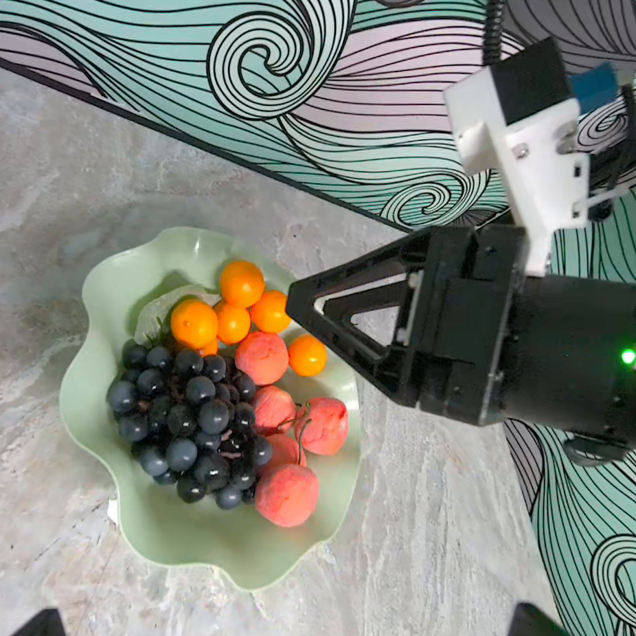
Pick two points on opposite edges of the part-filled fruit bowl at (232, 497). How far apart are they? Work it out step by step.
True size ≈ 21.2 cm
Edge pixels: (130, 250), (296, 563)
Size in pixels = √((296 - 130)² + (563 - 250)²) = 354 px
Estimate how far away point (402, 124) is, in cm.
53.5
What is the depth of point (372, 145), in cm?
55.4
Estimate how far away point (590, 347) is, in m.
0.160
